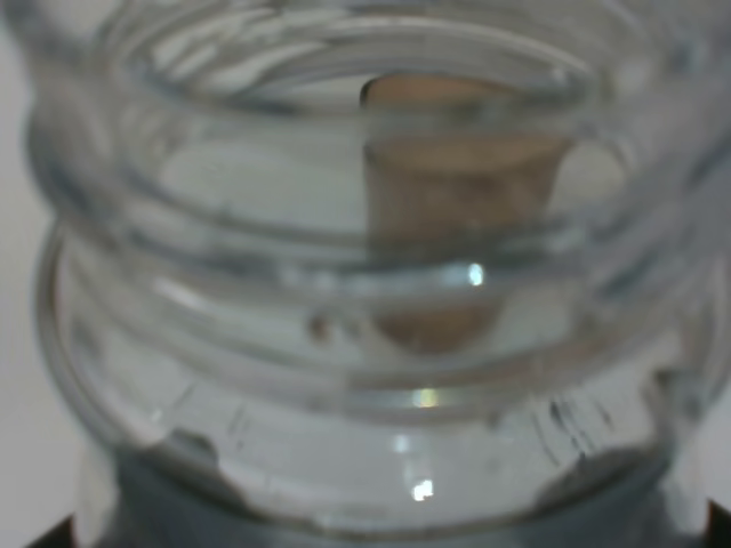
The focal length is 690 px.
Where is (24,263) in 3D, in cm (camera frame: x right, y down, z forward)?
(-13.3, -0.5, 27.1)

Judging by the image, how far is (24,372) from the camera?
243 mm

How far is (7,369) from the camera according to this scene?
0.24m

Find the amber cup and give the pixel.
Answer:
(463, 171)

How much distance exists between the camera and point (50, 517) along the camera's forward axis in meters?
0.21

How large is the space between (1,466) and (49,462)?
0.048 ft

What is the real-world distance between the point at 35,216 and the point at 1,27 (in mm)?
126

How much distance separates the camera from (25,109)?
0.32 meters

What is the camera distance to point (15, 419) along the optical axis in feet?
0.76

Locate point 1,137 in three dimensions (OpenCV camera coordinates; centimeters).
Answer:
(-16.3, -6.1, 31.2)

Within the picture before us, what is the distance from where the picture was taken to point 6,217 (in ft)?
0.94

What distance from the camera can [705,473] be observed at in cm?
23.1

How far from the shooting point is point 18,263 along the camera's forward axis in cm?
27.2
